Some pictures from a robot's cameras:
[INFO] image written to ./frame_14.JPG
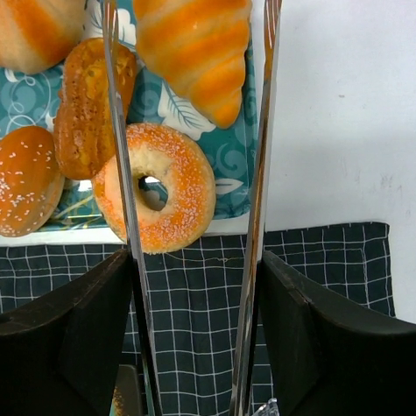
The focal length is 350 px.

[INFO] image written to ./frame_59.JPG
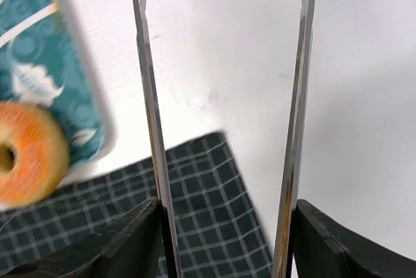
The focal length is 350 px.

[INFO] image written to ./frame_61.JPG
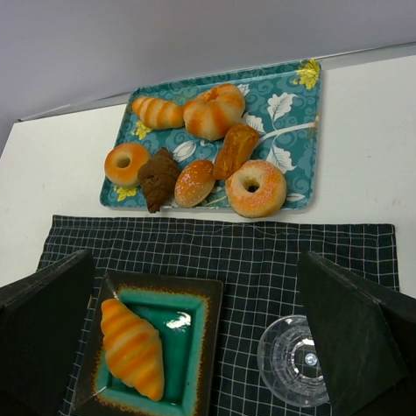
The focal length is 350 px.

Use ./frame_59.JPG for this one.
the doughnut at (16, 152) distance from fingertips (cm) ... 21.8
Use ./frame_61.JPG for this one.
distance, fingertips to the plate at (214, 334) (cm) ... 32.9
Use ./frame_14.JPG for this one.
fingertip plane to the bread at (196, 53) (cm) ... 13.8
